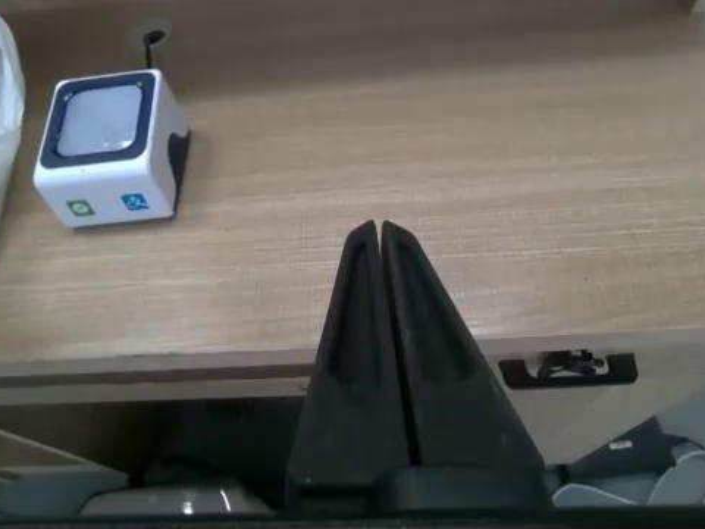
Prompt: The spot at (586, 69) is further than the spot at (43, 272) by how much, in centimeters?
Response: 9.4

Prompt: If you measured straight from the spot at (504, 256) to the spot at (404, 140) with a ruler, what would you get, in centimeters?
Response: 13.9

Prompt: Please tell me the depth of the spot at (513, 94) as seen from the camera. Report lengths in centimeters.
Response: 45.1

